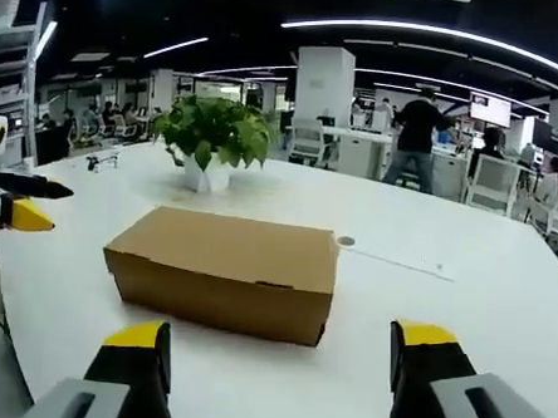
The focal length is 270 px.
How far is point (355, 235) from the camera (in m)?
0.582
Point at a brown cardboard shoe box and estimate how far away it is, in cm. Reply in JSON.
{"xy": [238, 275], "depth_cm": 27.6}
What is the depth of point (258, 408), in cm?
20.9
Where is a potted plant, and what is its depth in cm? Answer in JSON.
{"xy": [218, 132], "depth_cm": 68.8}
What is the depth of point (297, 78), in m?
5.517
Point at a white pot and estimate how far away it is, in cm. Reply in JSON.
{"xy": [213, 181], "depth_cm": 78.2}
